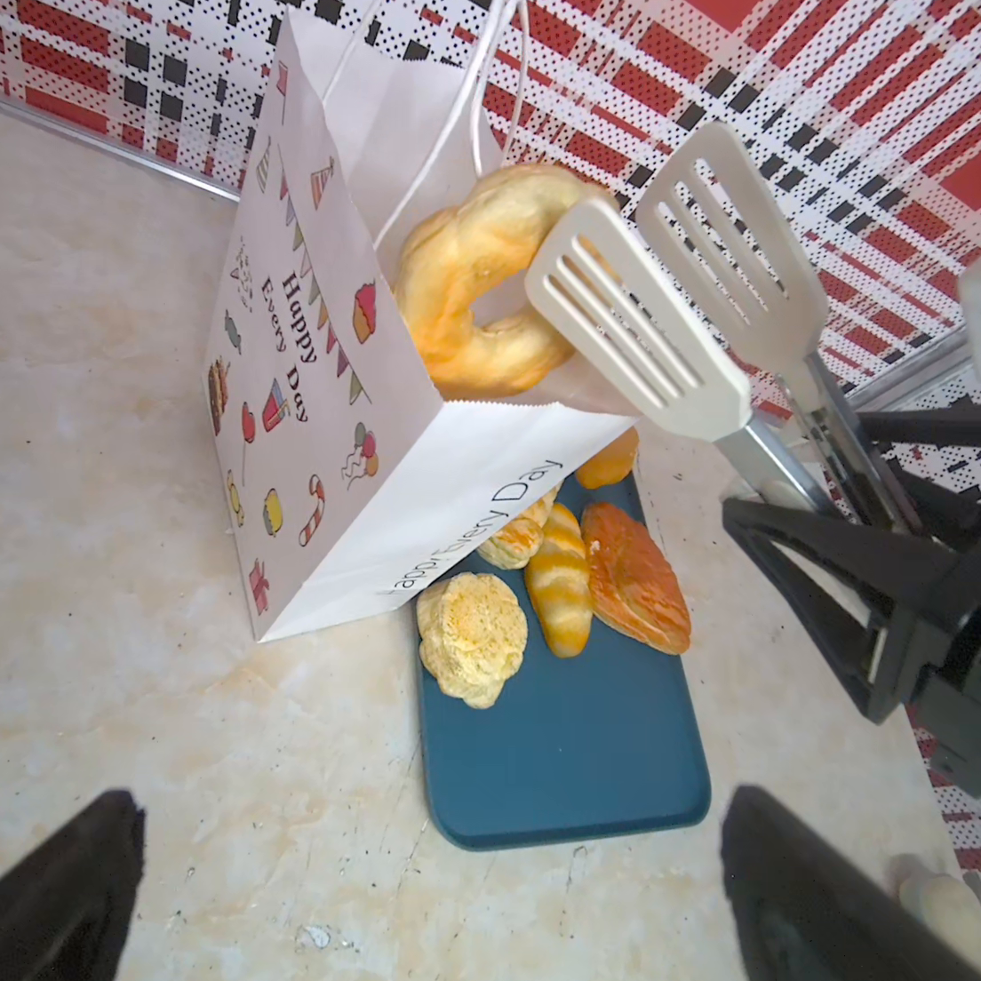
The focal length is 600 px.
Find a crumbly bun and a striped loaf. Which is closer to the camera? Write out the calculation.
Crumbly bun: at (472, 634), depth ≈ 42.8 cm
Striped loaf: at (558, 580), depth ≈ 50.5 cm
Comparison: 42.8 < 50.5
Closer to the camera: crumbly bun
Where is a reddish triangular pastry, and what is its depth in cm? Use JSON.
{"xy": [638, 575], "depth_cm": 53.7}
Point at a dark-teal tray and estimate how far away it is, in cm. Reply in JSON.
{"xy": [562, 769], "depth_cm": 46.9}
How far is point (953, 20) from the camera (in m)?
0.494
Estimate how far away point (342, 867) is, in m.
0.378
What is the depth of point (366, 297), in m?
0.237
